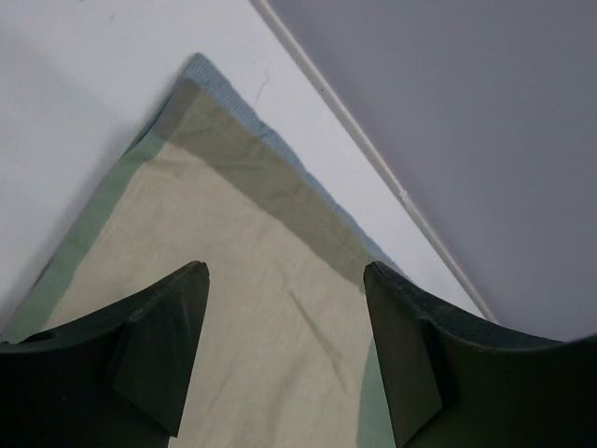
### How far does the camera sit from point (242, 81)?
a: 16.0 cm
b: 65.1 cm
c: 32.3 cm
c

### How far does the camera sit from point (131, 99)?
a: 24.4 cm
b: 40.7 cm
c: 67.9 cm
a

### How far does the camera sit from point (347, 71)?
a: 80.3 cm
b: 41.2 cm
b

